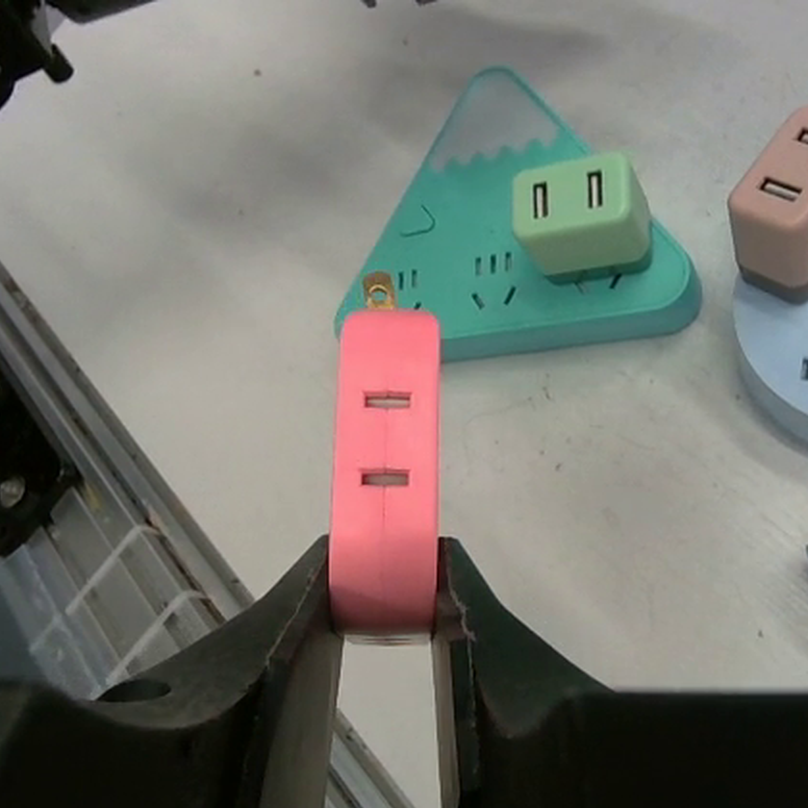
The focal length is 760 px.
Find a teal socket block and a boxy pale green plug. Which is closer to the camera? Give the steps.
Teal socket block: at (451, 289), depth ≈ 30.9 cm
Boxy pale green plug: at (581, 216), depth ≈ 24.1 cm
Depths: 24.1 < 30.9
Closer to the camera: boxy pale green plug
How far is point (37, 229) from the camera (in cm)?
52.6
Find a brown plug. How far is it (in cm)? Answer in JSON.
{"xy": [801, 177], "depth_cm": 21.5}
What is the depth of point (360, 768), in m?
0.30
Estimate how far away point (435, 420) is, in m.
0.12
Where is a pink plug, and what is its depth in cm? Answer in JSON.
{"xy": [387, 472], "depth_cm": 11.7}
